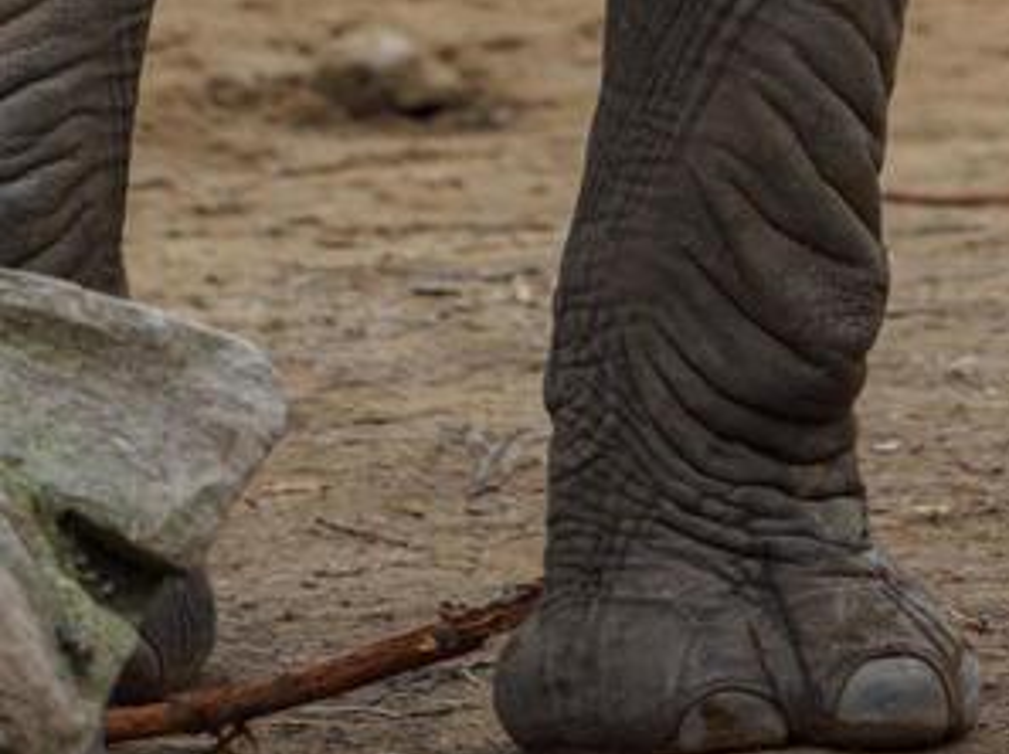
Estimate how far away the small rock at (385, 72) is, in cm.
1501.6
